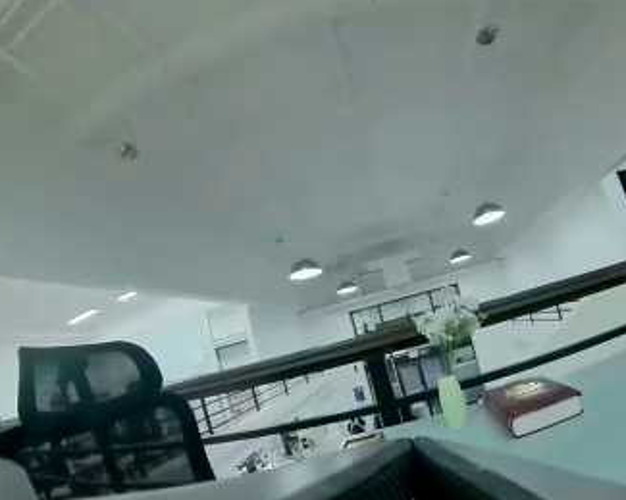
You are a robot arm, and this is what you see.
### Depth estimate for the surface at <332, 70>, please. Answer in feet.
9.0

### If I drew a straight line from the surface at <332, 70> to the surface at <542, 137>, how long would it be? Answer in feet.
9.2

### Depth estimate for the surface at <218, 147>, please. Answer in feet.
10.6

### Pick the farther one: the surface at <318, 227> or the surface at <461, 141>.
surface at <318, 227>

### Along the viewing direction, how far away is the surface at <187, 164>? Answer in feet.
10.6

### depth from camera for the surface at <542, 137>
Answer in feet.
9.9

